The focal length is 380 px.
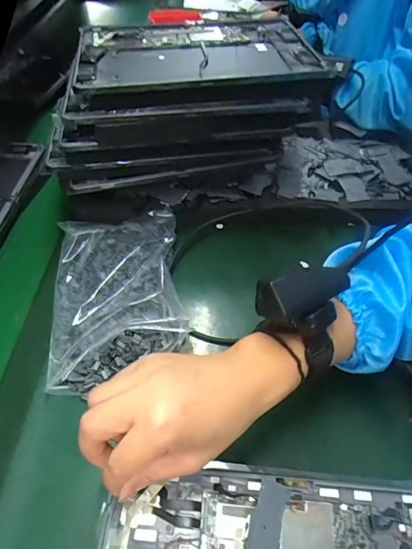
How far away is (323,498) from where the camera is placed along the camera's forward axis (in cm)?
28.9

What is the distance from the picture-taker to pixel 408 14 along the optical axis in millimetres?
550

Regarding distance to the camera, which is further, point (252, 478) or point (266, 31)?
point (266, 31)

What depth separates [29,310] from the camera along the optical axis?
1.403 feet

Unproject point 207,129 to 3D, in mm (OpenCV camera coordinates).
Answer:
(2, -151, 401)

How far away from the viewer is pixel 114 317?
401mm

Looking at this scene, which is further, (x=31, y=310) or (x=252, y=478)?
(x=31, y=310)

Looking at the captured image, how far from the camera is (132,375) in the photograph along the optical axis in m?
0.257

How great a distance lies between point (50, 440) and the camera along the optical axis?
0.331 m

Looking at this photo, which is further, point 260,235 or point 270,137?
point 260,235

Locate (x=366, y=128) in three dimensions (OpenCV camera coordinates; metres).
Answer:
(0.251, -0.228, 0.603)

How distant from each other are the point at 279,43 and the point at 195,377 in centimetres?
38.8

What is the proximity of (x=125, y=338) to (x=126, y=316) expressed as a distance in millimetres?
25

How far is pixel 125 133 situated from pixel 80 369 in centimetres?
23.6

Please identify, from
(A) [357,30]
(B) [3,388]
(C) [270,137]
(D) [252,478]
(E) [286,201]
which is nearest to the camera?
(D) [252,478]

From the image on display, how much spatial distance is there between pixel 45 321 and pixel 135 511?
215 millimetres

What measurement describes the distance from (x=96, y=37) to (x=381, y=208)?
16.22 inches

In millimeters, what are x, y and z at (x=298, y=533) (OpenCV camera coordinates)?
(65, 184, 272)

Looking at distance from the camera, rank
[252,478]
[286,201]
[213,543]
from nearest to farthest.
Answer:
[213,543], [252,478], [286,201]

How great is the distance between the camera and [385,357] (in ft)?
1.007

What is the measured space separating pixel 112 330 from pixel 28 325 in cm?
10.1

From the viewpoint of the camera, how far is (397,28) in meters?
0.582

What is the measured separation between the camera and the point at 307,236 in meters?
0.507
